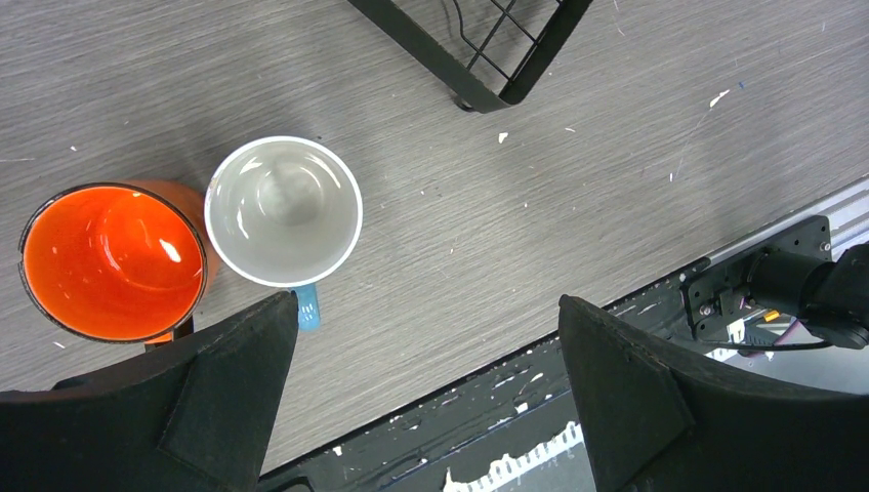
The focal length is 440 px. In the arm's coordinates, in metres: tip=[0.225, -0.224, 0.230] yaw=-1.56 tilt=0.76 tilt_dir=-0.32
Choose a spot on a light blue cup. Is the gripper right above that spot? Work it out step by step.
Light blue cup: at (282, 195)
Going straight down, the gripper lands at: (348, 229)
Gap right in the picture ≈ -0.050 m
Gap up in the picture ≈ 0.028 m
Picture right, in the arm's axes = (cos(yaw), sin(yaw)) = (cos(-1.56), sin(-1.56)) = (0.011, -1.000)
Picture up, in the arm's axes = (-sin(yaw), cos(yaw)) = (1.000, 0.011)
Move = gap right · picture right + gap up · picture up = -0.050 · (0.011, -1.000) + 0.028 · (1.000, 0.011) = (0.027, 0.050) m
Target = tip + move = (0.225, -0.224) + (0.027, 0.050) = (0.252, -0.174) m
Length of the move = √(0.027² + 0.050²) = 0.057 m
Lined up (within 0.02 m)? 0.057 ≥ 0.02, so no
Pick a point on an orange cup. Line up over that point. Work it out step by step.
Orange cup: at (119, 265)
Going straight down, the gripper lands at: (348, 229)
Gap right in the picture ≈ -0.160 m
Gap up in the picture ≈ -0.020 m
Picture right, in the arm's axes = (cos(yaw), sin(yaw)) = (cos(-1.56), sin(-1.56)) = (0.011, -1.000)
Picture up, in the arm's axes = (-sin(yaw), cos(yaw)) = (1.000, 0.011)
Move = gap right · picture right + gap up · picture up = -0.160 · (0.011, -1.000) + (-0.020) · (1.000, 0.011) = (-0.022, 0.160) m
Target = tip + move = (0.225, -0.224) + (-0.022, 0.160) = (0.203, -0.064) m
Length of the move = √((-0.022)² + 0.160²) = 0.162 m
Lined up before the move (within 0.02 m)? 0.162 ≥ 0.02, so no
